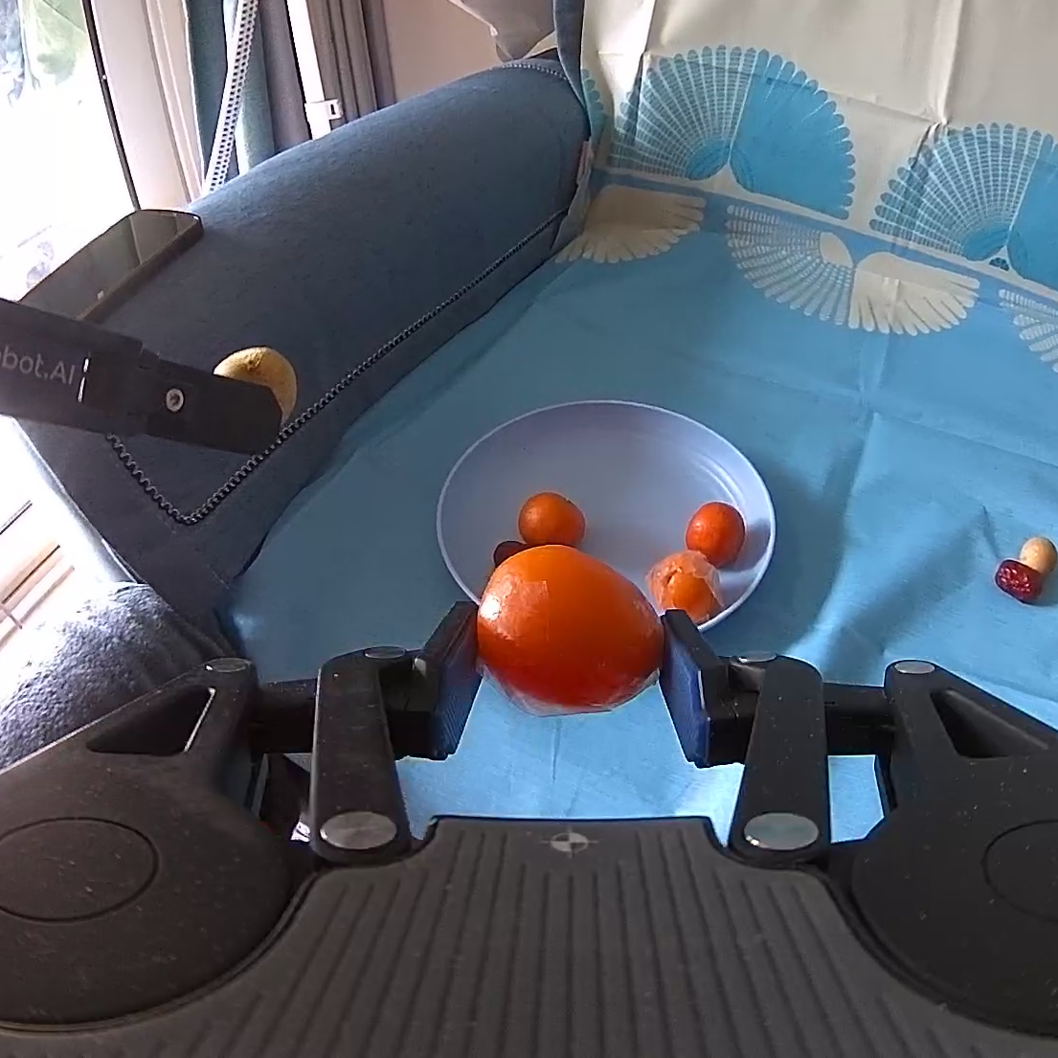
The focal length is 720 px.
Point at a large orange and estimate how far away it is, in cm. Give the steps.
Location: (567, 627)
Opposite edges: (476, 629), (662, 629)
Apparent size = 662 - 476 = 186 px
True size ≈ 3.5 cm
Distance = focal length · true size / apparent size = 720 · 3.5 / 186 = 13.5 cm
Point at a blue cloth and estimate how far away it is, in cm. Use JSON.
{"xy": [915, 483], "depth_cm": 45.4}
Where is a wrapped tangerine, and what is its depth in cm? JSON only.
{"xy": [686, 581], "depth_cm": 36.0}
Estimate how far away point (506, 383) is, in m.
0.529
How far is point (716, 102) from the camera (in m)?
0.663
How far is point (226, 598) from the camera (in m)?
0.370
